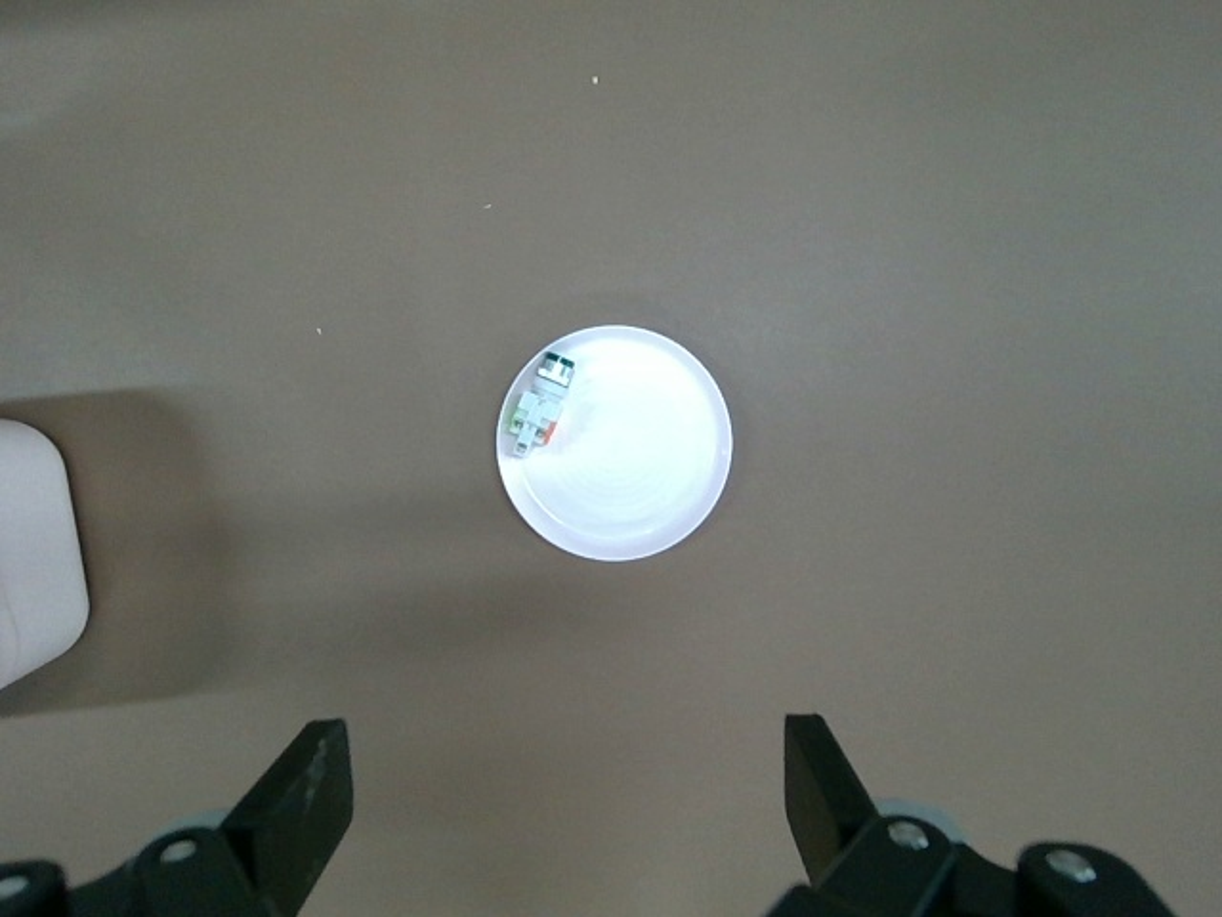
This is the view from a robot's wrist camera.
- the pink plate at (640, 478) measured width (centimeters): 19
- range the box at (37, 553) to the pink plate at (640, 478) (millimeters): 456
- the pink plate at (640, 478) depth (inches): 24
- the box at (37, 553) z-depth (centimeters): 54
